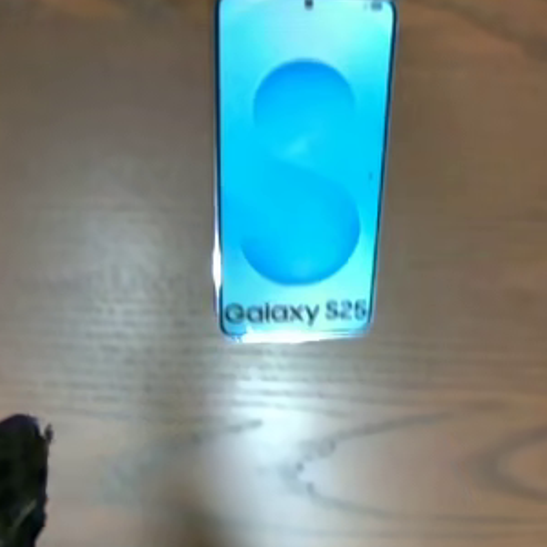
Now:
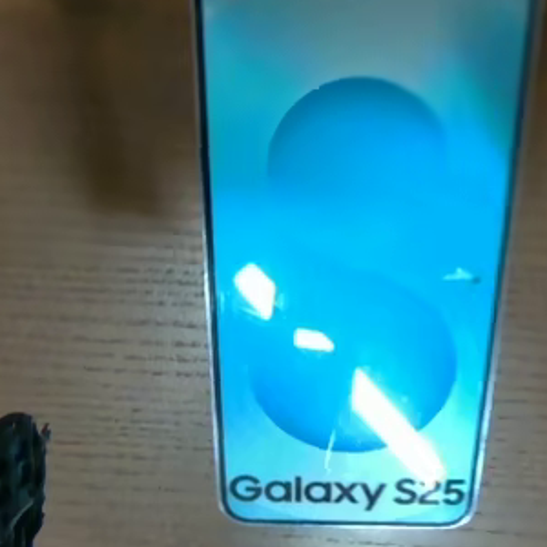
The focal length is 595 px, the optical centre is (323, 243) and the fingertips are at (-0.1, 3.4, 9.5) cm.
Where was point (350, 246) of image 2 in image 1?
[298, 157]
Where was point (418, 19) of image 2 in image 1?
[336, 28]
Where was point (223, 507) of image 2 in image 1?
[220, 328]
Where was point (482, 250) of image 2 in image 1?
[371, 158]
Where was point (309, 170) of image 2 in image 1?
[276, 112]
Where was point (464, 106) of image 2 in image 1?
[360, 76]
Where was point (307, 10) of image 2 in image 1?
[277, 22]
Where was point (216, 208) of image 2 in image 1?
[223, 135]
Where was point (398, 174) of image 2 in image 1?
[325, 114]
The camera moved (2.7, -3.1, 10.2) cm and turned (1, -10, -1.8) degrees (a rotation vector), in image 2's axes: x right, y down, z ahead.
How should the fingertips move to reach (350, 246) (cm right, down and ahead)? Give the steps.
Same point in image 1: (298, 157)
Lens distortion: small
Without the rotation = (298, 157) rotated by (-1, 10, 1.8) degrees = (405, 168)
Shift in y = 168 − 246 = -78 px
Pixels from centre = 168 − 243 = -75 px
Depth = (focal length × move down − pixels from centre × move ahead) ÷ shift = (595 × (-3.1) − (-75) × 10.2) ÷ (-78) = (-1844.5 − (-765)) ÷ (-78) = -1079.5 ÷ (-78) = 13.8 cm
Right of the camera = (x − centre x) × depth ÷ focal length = (350 − 323) × 13.8 ÷ 595 = 0.6 cm
Down from the camera = (y − centre y) × depth ÷ focal length = (246 − 243) × 13.8 ÷ 595 = 0.1 cm
From the fingertips = (right, down, depth) − fingertips = (0.6, 0.1, 13.8) − (-0.1, 3.4, 9.5) = (0.7, -3.3, 4.3) cm
Between the fingers? no
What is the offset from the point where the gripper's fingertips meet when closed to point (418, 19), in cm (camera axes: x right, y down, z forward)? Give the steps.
Same point in image 1: (336, 28)
Lens distortion: small
Without the rotation = (336, 28) rotated by (-1, 10, 1.8) degrees = (448, 38)
Shift in x = 448 − 418 = 30 px
Pixels from centre = 448 − 323 = 125 px
Depth = (focal length × move right − pixels from centre × move ahead) ÷ shift = (595 × 2.7 − 125 × 10.2) ÷ 30 = (1606.5 − 1275) ÷ 30 = 331.5 ÷ 30 = 11.1 cm
Right of the camera = (x − centre x) × depth ÷ focal length = (418 − 323) × 11.1 ÷ 595 = 1.8 cm
Down from the camera = (y − centre y) × depth ÷ focal length = (19 − 243) × 11.1 ÷ 595 = -4.2 cm
From the fingertips = (right, down, depth) − fingertips = (1.8, -4.2, 11.1) − (-0.1, 3.4, 9.5) = (1.9, -7.6, 1.6) cm
Between the fingers? no
